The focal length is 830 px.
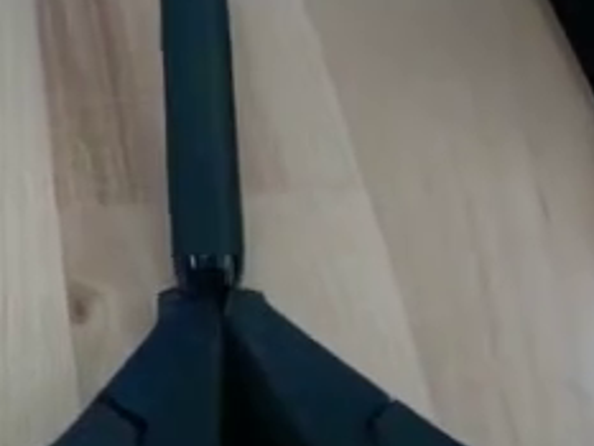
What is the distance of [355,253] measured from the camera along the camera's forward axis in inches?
5.09

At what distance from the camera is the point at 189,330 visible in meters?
0.092

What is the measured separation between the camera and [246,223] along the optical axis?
12.6 centimetres

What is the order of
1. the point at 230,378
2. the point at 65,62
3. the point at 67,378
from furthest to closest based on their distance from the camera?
1. the point at 65,62
2. the point at 67,378
3. the point at 230,378

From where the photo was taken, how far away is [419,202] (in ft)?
0.450

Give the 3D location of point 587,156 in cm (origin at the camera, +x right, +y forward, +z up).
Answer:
(4.7, 15.1, 1.1)

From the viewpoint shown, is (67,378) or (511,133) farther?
(511,133)

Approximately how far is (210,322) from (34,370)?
2.9 centimetres

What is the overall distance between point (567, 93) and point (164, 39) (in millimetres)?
72

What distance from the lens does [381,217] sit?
0.439 feet

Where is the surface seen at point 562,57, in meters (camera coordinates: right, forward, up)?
(0.046, 0.160, 0.030)

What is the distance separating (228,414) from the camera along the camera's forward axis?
0.281 ft

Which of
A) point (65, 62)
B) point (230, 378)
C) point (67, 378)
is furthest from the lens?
point (65, 62)

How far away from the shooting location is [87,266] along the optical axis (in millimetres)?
116

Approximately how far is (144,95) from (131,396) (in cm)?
6.8

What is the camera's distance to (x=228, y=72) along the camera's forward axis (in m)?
0.129

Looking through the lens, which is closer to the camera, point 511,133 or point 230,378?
point 230,378

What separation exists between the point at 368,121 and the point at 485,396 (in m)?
0.046

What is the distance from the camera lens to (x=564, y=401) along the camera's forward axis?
129 mm

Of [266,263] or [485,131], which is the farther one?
[485,131]

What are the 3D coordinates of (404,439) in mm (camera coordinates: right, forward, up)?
(8, 70, -17)

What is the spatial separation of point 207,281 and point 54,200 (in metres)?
0.027

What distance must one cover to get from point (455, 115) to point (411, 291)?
0.034m
